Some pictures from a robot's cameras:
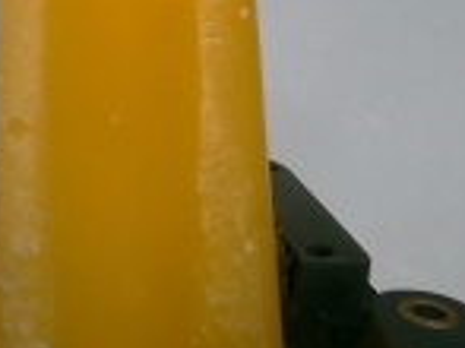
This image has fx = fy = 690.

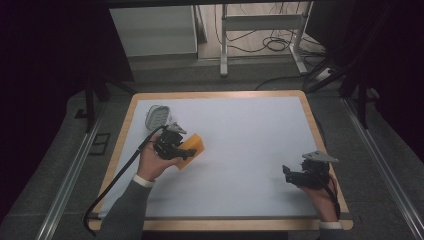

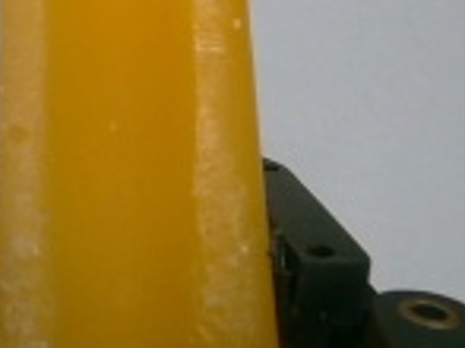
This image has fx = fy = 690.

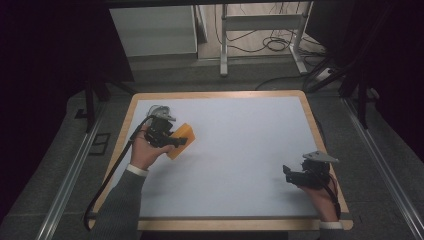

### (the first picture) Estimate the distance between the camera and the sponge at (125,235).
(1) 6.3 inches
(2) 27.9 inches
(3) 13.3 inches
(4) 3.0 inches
(4) 3.0 inches

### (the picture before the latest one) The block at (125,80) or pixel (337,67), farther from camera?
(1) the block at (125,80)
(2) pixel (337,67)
(2) pixel (337,67)

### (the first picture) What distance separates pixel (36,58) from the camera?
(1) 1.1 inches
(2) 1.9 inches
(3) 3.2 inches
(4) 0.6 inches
(3) 3.2 inches

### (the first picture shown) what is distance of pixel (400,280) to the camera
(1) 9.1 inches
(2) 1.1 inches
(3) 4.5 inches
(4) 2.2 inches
(1) 9.1 inches

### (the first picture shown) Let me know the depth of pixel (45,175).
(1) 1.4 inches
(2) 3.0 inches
(2) 3.0 inches

